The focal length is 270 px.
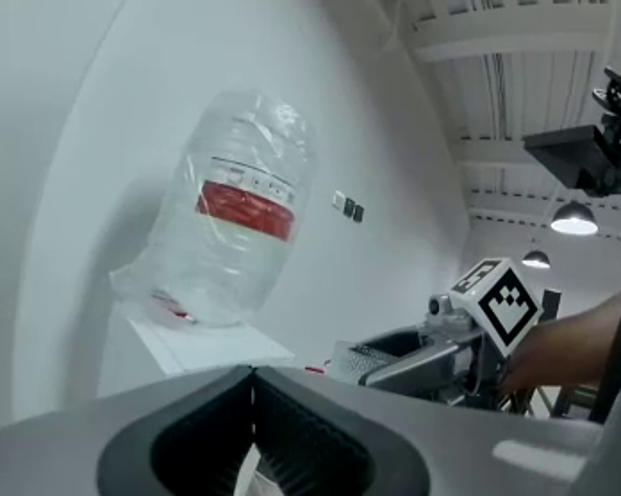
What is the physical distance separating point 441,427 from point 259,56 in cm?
103.8

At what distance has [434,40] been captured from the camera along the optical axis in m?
1.721

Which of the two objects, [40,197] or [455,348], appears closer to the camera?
[455,348]

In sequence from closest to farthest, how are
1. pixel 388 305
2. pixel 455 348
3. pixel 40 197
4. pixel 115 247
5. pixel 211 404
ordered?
pixel 211 404, pixel 455 348, pixel 40 197, pixel 115 247, pixel 388 305

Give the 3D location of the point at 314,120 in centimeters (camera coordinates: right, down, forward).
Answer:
(3.2, -52.9, 106.4)

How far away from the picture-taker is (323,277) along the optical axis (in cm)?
125.7

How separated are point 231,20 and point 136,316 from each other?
91.5cm

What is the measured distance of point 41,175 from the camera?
0.380 metres

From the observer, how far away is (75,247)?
1.537 ft

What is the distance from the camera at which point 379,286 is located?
168.9 centimetres

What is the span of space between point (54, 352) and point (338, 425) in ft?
2.479

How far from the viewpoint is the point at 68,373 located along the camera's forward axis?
1.571 feet

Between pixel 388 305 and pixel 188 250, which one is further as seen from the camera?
pixel 388 305

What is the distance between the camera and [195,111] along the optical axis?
2.135 ft

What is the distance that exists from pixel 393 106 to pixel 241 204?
158.6cm

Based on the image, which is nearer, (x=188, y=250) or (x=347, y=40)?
(x=188, y=250)

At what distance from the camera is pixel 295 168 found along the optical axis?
1.527 feet

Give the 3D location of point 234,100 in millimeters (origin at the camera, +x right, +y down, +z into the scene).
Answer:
(-127, -265, 428)

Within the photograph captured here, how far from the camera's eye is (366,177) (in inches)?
56.09

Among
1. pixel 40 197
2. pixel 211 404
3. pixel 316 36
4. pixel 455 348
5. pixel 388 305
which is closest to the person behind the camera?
pixel 211 404

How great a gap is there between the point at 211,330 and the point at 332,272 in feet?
3.015

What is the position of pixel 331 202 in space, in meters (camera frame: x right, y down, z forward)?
(0.095, -0.204, 1.216)

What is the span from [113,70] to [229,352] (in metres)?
0.682
